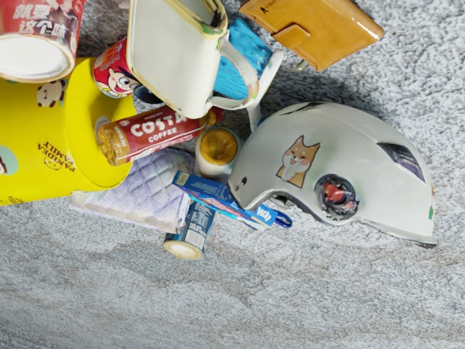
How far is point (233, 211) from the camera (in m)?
1.194
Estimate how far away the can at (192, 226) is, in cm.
127.8
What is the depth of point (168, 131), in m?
0.936
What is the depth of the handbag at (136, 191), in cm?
116.9
